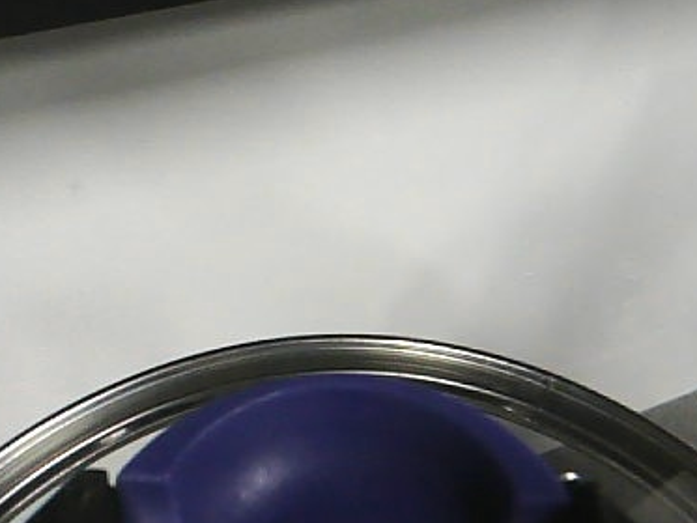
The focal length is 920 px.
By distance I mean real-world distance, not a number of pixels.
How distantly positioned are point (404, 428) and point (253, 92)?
248mm

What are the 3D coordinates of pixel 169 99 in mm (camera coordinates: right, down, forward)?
(-64, -58, 331)

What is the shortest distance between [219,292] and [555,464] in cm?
22.4

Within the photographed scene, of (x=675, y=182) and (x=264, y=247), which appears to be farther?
(x=675, y=182)

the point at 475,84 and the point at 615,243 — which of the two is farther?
the point at 615,243

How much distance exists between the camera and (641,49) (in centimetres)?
41.6

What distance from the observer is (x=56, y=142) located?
321 mm

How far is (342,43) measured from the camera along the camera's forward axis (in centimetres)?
35.1

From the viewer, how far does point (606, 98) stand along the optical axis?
420 mm

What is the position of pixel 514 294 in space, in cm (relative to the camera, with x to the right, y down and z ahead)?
(8.2, 1.6, 45.5)

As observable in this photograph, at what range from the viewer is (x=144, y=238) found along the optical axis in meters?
0.352

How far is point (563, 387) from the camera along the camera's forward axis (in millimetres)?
182

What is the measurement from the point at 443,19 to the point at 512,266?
0.436ft

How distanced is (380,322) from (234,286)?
7.9 centimetres

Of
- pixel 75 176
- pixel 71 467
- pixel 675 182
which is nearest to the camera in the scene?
pixel 71 467

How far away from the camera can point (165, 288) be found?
1.203 feet

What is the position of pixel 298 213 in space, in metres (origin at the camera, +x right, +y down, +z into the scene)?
(-0.021, -0.020, 0.378)

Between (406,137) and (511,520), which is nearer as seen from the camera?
(511,520)

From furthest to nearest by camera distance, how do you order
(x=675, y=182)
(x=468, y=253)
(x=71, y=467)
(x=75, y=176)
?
(x=675, y=182), (x=468, y=253), (x=75, y=176), (x=71, y=467)

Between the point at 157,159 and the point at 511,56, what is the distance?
15.4 cm

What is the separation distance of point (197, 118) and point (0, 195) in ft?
0.242

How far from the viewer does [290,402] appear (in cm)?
11.4

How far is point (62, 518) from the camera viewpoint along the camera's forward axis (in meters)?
0.095
